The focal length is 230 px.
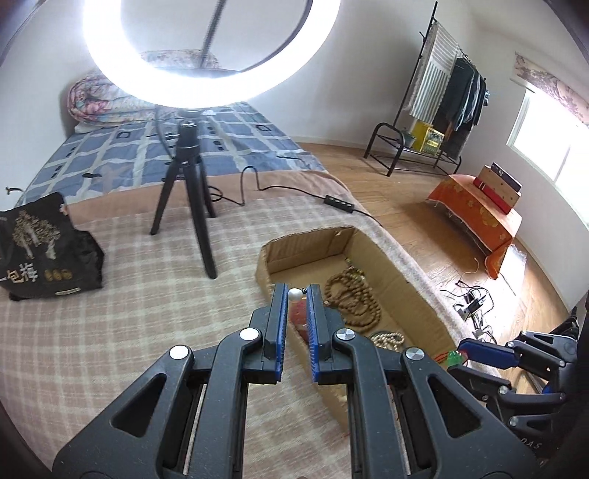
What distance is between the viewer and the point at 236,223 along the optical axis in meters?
0.385

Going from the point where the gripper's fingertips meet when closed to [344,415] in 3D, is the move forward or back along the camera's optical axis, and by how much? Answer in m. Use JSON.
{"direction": "forward", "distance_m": 0.025}

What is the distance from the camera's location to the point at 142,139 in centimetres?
60.0

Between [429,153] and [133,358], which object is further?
[429,153]

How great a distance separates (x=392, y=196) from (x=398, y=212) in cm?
18.7

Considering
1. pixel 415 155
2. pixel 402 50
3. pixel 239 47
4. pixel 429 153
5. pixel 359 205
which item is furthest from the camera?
pixel 415 155

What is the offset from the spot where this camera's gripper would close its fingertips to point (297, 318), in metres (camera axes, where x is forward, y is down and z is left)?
(0.098, 0.056, -0.003)

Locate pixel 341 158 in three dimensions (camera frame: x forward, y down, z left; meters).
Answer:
(1.722, -0.589, -0.367)

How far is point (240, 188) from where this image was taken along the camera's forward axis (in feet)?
1.527

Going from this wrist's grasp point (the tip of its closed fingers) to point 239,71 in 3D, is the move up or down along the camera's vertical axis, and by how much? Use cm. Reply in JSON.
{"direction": "up", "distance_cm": 20.0}

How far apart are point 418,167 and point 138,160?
2564mm

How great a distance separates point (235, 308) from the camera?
26.6 centimetres

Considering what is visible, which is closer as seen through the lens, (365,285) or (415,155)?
(365,285)

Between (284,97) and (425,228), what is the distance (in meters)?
1.320

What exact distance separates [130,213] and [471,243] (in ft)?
6.004

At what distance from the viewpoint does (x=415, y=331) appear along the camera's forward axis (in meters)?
0.266

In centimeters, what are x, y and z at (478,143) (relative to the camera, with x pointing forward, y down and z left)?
(195.9, -109.5, -226.7)

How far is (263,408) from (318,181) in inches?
20.08

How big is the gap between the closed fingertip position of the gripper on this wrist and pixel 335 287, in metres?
0.201

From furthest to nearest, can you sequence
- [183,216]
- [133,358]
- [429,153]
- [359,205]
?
[429,153]
[359,205]
[183,216]
[133,358]

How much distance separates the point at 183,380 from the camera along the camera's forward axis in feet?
0.176

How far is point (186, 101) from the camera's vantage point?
0.176m

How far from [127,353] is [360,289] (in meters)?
0.318

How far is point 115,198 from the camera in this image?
346 millimetres

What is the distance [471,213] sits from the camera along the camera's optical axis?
1195 mm

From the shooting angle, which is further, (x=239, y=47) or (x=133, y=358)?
(x=239, y=47)

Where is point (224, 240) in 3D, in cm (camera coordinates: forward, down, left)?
(35.0, 1.2, 11.2)
